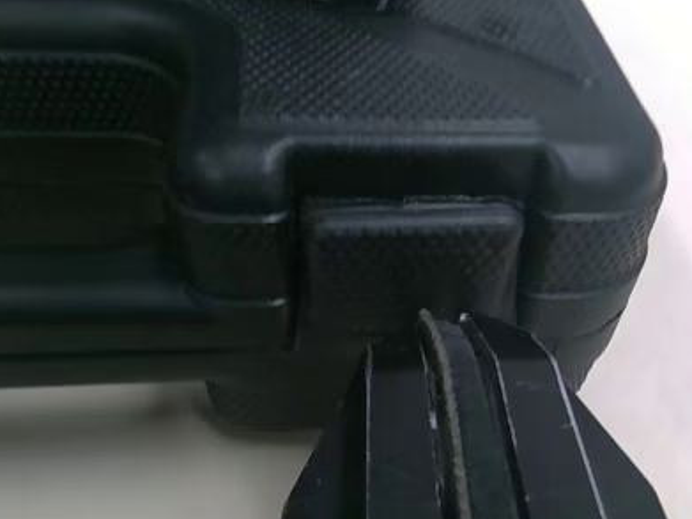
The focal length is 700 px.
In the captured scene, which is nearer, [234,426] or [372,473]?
[372,473]

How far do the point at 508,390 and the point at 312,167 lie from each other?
0.037 meters

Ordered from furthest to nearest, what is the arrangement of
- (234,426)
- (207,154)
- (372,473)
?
(234,426), (207,154), (372,473)

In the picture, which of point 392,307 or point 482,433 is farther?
point 392,307

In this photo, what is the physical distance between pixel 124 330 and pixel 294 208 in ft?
0.099

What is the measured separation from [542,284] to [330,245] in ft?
0.103

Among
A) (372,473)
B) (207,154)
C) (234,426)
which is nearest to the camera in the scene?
(372,473)

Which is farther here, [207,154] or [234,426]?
[234,426]

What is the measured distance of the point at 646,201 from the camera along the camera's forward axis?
3.71 inches

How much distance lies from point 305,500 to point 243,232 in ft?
0.120

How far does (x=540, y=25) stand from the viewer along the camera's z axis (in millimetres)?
112

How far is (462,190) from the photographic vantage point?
0.300 feet

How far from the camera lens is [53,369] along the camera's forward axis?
0.104m

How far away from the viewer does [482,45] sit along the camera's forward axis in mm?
105

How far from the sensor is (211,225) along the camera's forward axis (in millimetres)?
87

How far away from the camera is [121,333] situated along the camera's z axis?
99 millimetres

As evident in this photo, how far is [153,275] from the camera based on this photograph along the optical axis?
0.097 m

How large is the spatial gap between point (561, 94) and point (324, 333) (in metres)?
0.047

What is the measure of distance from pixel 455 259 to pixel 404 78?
0.084 feet

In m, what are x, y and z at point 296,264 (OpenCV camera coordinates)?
(-0.006, 0.001, 0.093)

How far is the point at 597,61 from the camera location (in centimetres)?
10.5

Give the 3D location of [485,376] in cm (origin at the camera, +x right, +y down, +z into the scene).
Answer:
(1.5, 1.2, 7.2)

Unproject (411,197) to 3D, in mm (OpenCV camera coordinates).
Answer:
(9, -8, 91)
